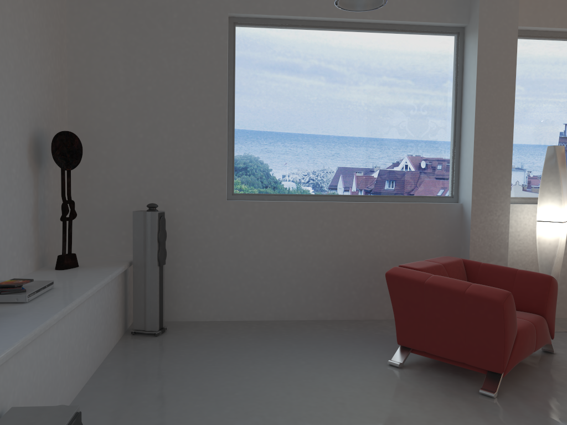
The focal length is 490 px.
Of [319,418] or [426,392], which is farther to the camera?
[426,392]

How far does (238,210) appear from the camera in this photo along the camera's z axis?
15.9ft

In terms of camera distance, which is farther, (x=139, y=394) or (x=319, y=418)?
(x=139, y=394)

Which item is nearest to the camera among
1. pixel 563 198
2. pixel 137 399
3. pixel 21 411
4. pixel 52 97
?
pixel 21 411

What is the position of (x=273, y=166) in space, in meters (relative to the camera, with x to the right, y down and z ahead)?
(-0.10, -0.47, 4.96)

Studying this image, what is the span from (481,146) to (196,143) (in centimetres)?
278

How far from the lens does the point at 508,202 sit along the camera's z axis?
4.86m

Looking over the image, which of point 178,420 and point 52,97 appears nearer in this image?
point 178,420

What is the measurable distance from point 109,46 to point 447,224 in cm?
375

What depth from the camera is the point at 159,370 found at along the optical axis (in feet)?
11.8

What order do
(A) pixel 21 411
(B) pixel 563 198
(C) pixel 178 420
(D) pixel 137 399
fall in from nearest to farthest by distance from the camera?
1. (A) pixel 21 411
2. (C) pixel 178 420
3. (D) pixel 137 399
4. (B) pixel 563 198

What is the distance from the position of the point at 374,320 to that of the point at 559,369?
1721 mm

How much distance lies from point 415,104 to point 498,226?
4.86ft

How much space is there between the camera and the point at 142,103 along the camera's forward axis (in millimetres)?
4693

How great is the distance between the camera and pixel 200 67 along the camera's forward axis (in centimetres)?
472

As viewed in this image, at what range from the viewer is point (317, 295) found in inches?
195

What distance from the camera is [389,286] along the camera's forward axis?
3825 millimetres

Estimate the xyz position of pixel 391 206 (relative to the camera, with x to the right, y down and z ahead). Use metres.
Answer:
(1.09, -0.06, 4.97)

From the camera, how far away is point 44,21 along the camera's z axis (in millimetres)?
4066

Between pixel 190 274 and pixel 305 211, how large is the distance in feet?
4.26

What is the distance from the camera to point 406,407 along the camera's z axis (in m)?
3.06

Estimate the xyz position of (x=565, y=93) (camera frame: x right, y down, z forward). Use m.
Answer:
(2.97, -1.25, 5.18)

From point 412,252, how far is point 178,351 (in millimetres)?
2509
